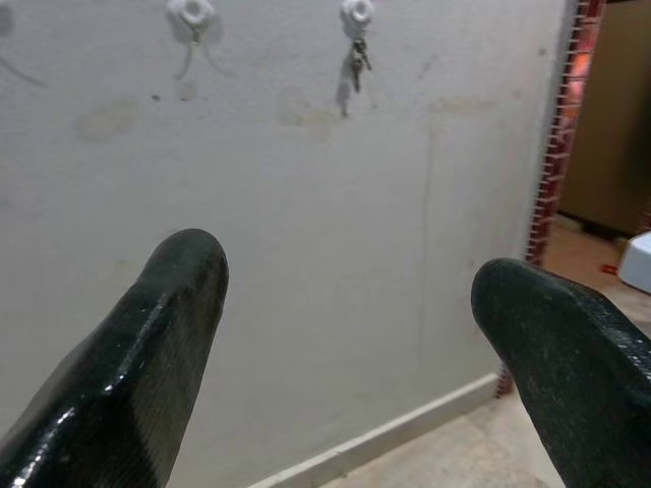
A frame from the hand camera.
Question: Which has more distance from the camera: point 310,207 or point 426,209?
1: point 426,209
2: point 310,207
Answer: 1

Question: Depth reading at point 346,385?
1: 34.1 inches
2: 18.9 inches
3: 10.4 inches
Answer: 1

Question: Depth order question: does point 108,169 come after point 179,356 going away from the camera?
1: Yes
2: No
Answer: 1

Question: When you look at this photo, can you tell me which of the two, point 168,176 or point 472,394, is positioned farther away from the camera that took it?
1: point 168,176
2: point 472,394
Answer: 2

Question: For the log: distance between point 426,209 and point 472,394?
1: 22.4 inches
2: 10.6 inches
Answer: 1

